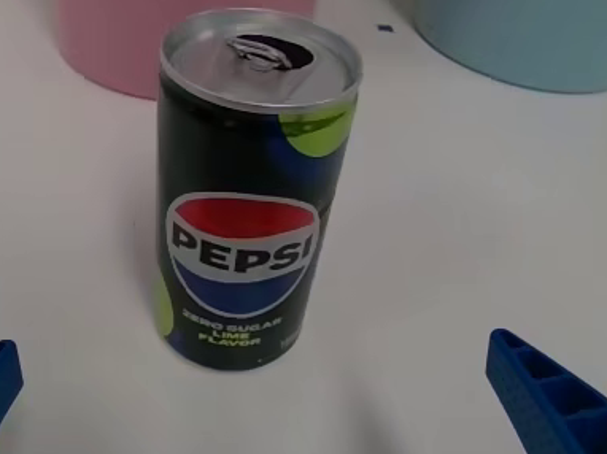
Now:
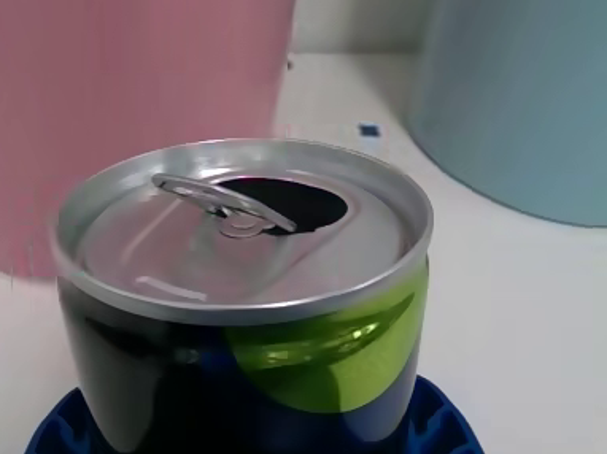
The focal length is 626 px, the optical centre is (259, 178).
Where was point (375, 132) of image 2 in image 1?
[390, 29]
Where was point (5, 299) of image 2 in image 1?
[129, 107]
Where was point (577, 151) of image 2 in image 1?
[542, 30]
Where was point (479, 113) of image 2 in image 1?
[470, 5]
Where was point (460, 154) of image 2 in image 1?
[455, 40]
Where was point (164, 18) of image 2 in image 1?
out of view
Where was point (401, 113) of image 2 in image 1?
[411, 19]
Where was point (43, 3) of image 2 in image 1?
out of view
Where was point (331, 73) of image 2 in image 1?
out of view
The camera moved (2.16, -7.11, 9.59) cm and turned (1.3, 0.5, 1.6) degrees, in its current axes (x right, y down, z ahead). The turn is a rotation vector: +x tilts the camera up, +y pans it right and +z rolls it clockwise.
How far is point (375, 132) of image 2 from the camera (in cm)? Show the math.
Same point in image 1: (390, 29)
Lens distortion: small
Without the rotation = (390, 29) rotated by (-1.3, -0.5, -1.6) degrees = (380, 41)
Parallax in y = 41 - 132 = -91 px
Pixels from centre = 41 - 178 = -137 px
Depth = (focal length * move down - pixels from centre * move ahead) / parallax = (626 * (-7.11) - (-137) * 9.59) / (-91) = (-4450.86 - (-1313.83)) / (-91) = -3137.03 / (-91) = 34.5 cm
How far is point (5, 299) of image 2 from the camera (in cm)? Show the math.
Same point in image 1: (129, 107)
Lens distortion: small
Without the rotation = (129, 107) rotated by (-1.3, -0.5, -1.6) degrees = (122, 125)
Parallax in y = 125 - 299 = -174 px
Pixels from centre = 125 - 178 = -53 px
Depth = (focal length * move down - pixels from centre * move ahead) / parallax = (626 * (-7.11) - (-53) * 9.59) / (-174) = (-4450.86 - (-508.27)) / (-174) = -3942.59 / (-174) = 22.7 cm
